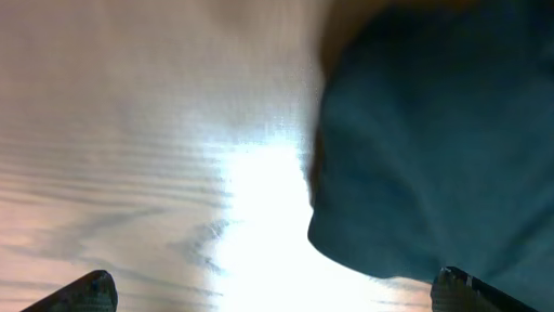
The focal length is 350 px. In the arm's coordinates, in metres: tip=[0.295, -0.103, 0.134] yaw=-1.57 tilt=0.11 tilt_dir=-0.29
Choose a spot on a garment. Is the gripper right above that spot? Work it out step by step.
Garment: at (469, 130)
Spot straight below the gripper: (266, 139)
Gap right in the picture ≈ 0.101 m
Gap up in the picture ≈ 0.020 m
Picture right, in the arm's axes = (cos(yaw), sin(yaw)) = (cos(-1.57), sin(-1.57)) = (0.001, -1.000)
Picture up, in the arm's axes = (-sin(yaw), cos(yaw)) = (1.000, 0.001)
Move = gap right × picture right + gap up × picture up = 0.101 × (0.001, -1.000) + 0.020 × (1.000, 0.001) = (0.020, -0.101) m
Goal = tip + move = (0.295, -0.103) + (0.020, -0.101) = (0.315, -0.204) m
Length of the move = √(0.020² + (-0.101)²) = 0.103 m
Lined up (within 0.02 m)? 0.103 ≥ 0.02, so no
